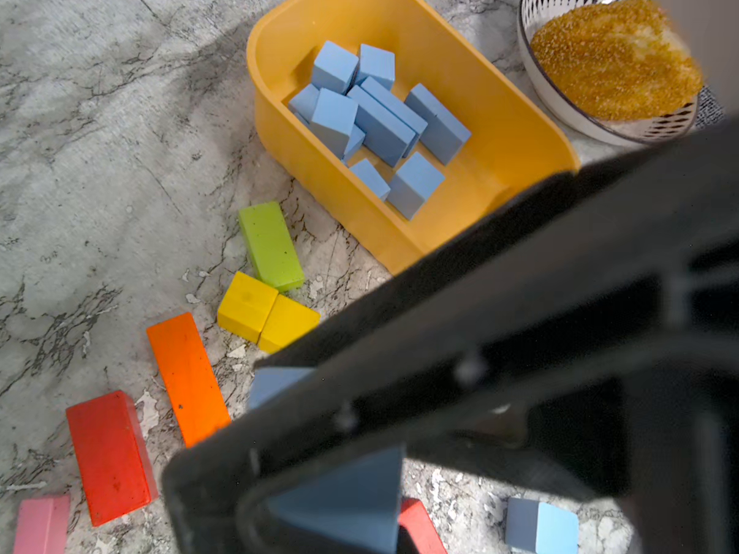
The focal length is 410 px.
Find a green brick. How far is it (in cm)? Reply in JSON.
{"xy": [270, 243], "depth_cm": 28.0}
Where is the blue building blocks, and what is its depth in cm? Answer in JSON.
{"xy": [379, 116], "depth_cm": 31.1}
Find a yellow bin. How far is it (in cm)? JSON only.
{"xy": [501, 129], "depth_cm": 33.0}
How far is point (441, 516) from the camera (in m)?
0.269
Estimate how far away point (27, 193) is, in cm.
26.6
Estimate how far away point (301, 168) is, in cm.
28.8
